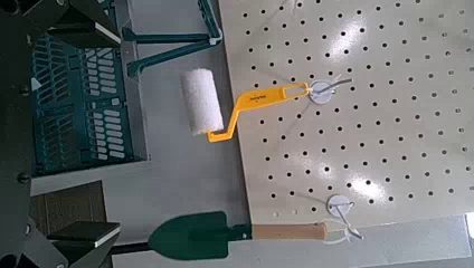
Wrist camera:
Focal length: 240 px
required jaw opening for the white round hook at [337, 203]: 3.2 centimetres
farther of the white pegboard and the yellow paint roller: the white pegboard
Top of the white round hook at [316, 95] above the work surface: 3.5 centimetres
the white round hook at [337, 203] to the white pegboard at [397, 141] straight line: 13.1 centimetres
